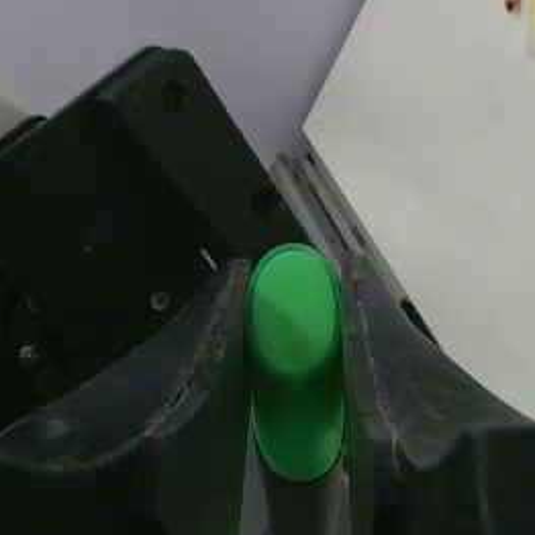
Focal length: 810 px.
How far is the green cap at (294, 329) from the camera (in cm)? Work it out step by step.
Physical size ≈ 4.0 cm
Edges: (291, 245), (301, 480)
Size in pixels = √((301 − 291)² + (480 − 245)²) = 235 px
Depth = focal length × physical size / size in pixels = 810 × 4.0 / 235 = 13.8 cm
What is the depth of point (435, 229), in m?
0.58
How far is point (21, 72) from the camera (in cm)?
77.3
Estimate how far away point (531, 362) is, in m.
0.46
